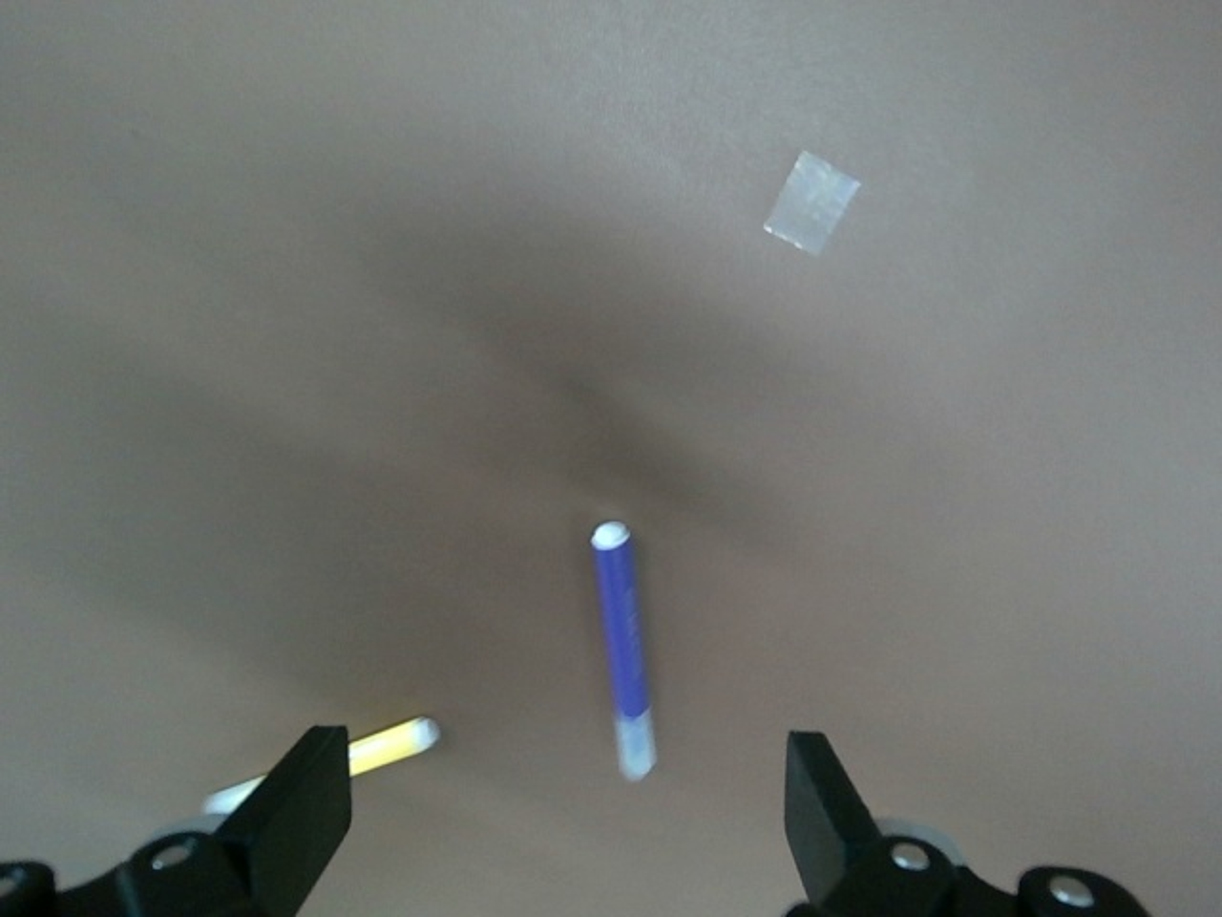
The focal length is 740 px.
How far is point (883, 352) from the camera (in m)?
0.289
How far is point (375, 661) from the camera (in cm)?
35.7
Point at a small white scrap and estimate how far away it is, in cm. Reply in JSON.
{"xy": [816, 191], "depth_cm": 26.8}
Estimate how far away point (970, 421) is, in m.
0.298
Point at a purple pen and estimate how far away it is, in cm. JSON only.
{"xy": [613, 539], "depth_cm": 32.0}
